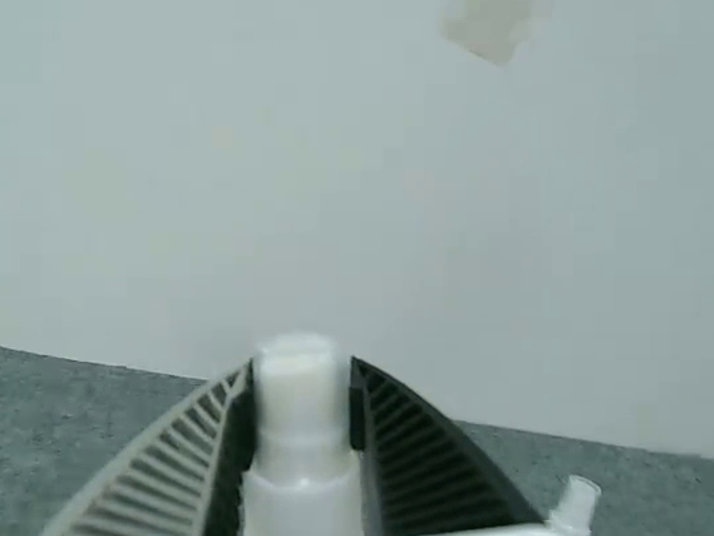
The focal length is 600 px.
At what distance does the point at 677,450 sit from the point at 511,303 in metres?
0.288

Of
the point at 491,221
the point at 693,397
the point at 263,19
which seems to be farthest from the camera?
the point at 693,397

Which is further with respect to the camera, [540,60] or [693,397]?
[693,397]

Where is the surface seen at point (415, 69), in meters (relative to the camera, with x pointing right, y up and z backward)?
(0.042, 0.141, -0.433)

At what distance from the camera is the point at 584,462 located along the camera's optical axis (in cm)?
56.2

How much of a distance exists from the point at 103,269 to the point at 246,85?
7.19 inches

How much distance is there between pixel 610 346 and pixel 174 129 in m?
0.437

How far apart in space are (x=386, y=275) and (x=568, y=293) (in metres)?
0.167

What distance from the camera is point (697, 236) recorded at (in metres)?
0.520

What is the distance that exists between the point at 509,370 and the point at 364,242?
20.3 centimetres

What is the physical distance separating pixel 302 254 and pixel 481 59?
7.90 inches

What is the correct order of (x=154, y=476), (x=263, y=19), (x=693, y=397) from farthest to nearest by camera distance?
(x=693, y=397)
(x=263, y=19)
(x=154, y=476)

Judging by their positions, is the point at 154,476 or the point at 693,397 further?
the point at 693,397

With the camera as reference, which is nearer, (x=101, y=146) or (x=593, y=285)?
(x=101, y=146)

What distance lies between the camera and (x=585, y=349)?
1.898ft

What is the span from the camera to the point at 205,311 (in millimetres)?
498

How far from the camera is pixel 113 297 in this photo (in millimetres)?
476

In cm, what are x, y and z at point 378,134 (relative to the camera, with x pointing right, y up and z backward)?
(1.6, 9.9, -45.2)

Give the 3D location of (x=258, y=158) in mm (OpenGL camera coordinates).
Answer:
(-74, 81, -448)

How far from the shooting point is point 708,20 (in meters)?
0.434

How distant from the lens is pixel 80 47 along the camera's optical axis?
393 mm

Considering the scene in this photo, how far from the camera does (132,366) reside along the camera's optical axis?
0.498 m

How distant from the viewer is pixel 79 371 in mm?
444
